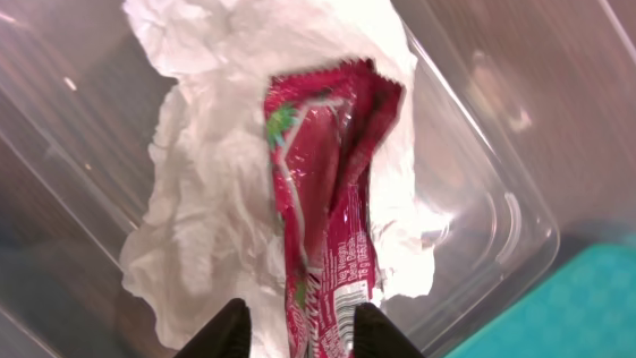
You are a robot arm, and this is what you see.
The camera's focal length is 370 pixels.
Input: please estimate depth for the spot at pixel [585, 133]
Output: approximately 8.5 in
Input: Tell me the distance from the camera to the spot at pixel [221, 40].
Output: approximately 5.7 in
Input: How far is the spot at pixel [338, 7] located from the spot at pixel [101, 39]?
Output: approximately 4.4 in
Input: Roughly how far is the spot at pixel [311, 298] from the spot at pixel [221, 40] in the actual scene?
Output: approximately 4.1 in
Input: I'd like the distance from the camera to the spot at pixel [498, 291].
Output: approximately 8.2 in
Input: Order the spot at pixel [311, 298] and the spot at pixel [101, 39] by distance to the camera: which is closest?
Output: the spot at pixel [311, 298]
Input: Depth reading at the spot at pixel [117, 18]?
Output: approximately 6.6 in
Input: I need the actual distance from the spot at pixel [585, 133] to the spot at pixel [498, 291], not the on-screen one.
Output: approximately 4.1 in
